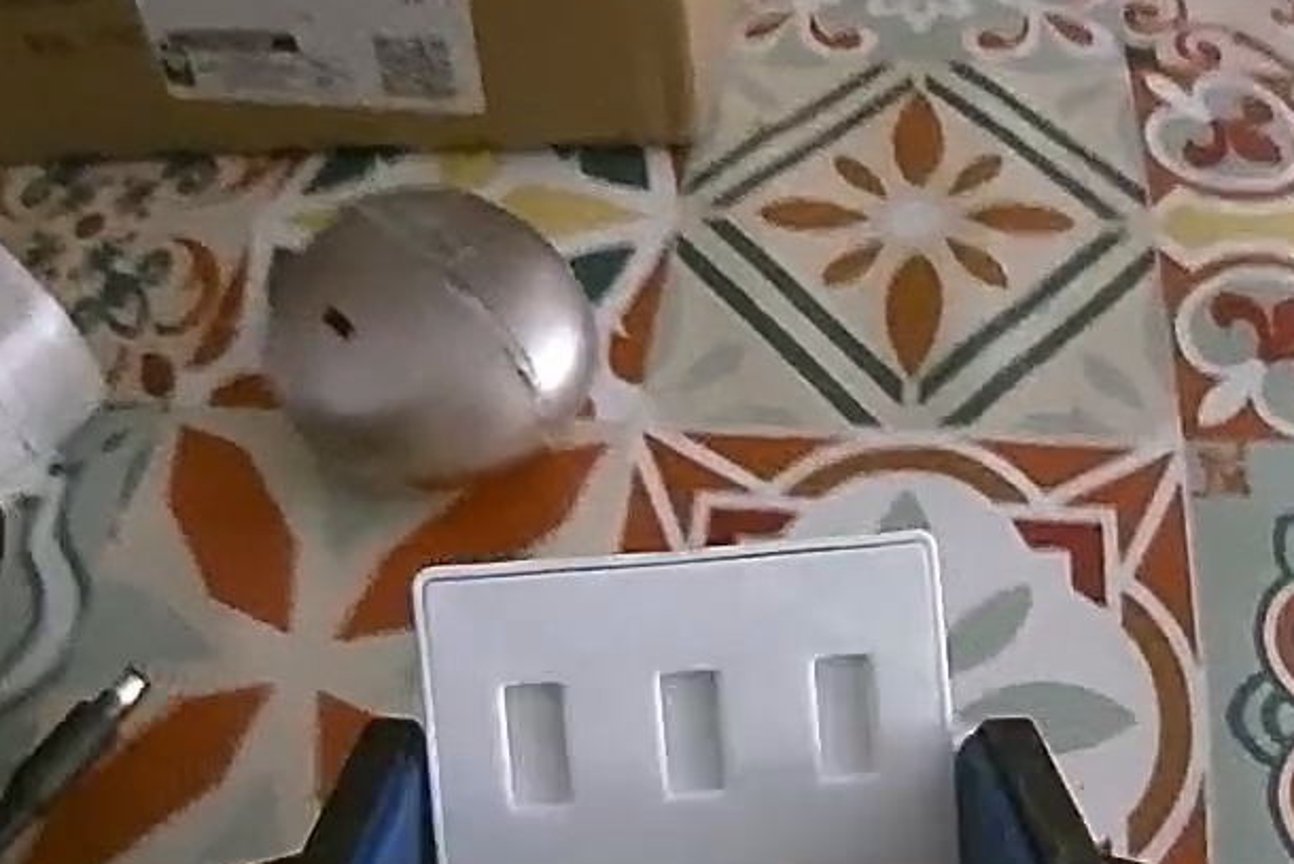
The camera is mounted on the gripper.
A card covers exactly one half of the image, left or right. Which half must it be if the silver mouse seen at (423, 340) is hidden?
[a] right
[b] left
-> b
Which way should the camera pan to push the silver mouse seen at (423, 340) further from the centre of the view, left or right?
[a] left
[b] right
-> b
